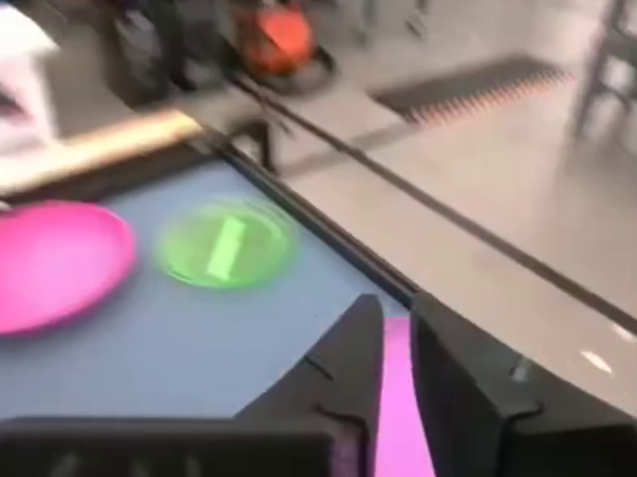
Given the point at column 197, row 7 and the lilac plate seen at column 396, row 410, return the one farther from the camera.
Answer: point at column 197, row 7
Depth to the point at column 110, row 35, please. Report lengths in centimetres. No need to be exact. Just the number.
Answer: 256
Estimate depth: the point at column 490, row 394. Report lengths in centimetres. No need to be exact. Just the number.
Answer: 6
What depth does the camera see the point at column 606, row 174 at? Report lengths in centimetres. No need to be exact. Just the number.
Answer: 219
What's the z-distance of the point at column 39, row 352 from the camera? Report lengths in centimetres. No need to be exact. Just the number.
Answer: 46
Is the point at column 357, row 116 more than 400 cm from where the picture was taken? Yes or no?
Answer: no
